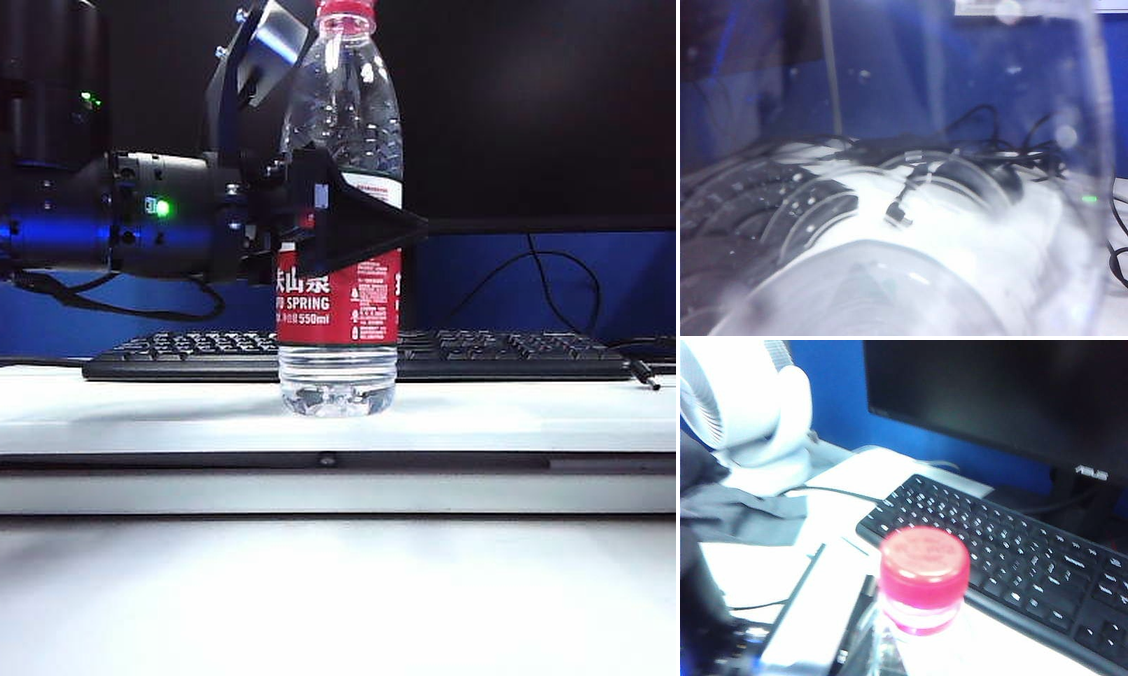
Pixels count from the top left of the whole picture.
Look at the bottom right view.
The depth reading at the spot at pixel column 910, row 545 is 4.4 inches.
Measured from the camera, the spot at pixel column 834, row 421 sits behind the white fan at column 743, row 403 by 10.4 inches.
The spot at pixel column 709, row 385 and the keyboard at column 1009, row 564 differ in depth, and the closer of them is the keyboard at column 1009, row 564.
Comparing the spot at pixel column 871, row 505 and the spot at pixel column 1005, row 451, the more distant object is the spot at pixel column 871, row 505.
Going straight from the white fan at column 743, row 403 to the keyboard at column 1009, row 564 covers 17.4 inches.
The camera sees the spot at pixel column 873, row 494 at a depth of 21.1 inches.
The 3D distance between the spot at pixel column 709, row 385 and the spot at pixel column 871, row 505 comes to 11.6 inches.
